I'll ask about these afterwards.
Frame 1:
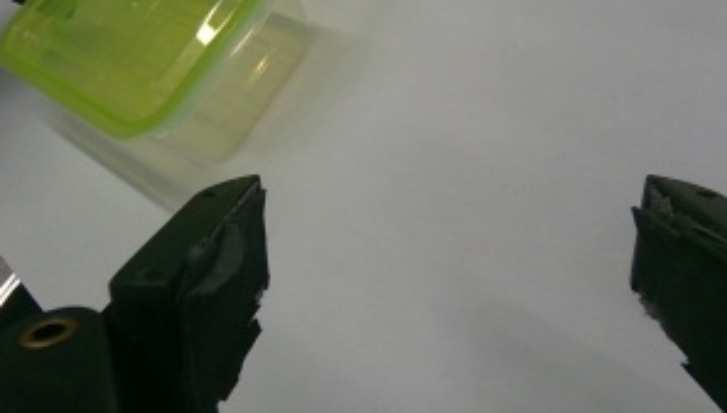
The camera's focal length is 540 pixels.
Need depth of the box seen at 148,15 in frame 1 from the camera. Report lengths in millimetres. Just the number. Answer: 239
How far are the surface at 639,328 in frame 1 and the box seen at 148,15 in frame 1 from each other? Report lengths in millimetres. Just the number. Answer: 231
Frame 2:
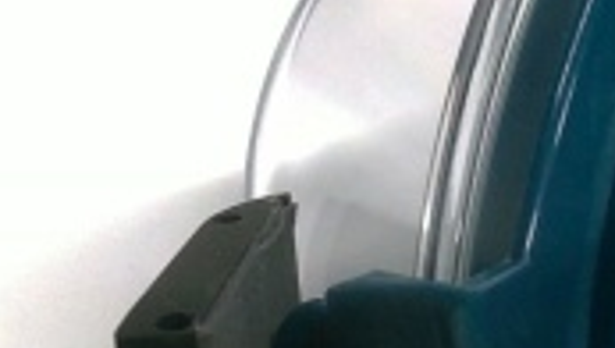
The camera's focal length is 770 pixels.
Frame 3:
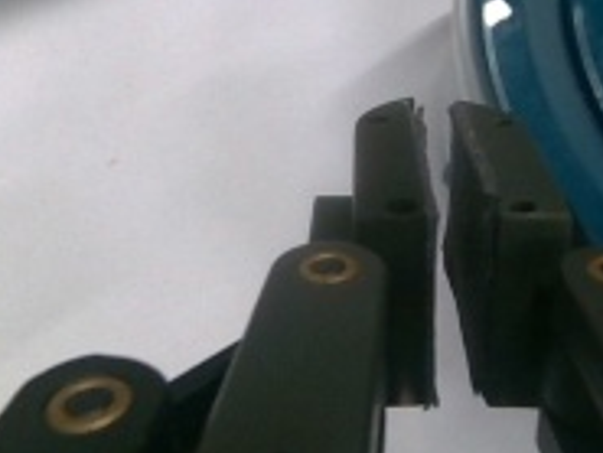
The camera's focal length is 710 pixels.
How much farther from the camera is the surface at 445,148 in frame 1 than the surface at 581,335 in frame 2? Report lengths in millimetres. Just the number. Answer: 122
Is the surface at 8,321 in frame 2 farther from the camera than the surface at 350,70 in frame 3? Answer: No.
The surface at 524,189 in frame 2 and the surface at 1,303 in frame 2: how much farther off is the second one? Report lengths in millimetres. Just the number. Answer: 74
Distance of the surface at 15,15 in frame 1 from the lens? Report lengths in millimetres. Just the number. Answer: 261
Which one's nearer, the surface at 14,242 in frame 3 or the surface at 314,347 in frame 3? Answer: surface at 314,347 in frame 3
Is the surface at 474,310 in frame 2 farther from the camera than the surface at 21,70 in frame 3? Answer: No.
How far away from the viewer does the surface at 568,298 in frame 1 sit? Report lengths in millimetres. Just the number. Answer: 167
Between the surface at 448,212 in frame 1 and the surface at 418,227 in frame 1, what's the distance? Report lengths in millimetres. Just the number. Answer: 12
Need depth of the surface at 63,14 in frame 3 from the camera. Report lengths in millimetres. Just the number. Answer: 195
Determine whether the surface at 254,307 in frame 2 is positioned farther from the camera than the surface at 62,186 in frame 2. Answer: No.
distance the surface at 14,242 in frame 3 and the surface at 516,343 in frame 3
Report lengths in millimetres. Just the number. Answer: 131
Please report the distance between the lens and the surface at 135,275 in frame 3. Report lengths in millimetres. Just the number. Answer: 176
